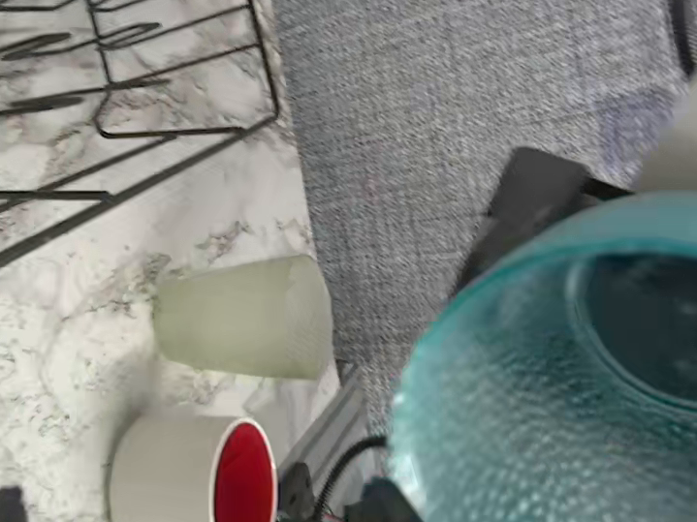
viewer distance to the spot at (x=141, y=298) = 46 centimeters
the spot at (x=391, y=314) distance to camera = 86 centimeters
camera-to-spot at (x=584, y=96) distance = 74 centimeters
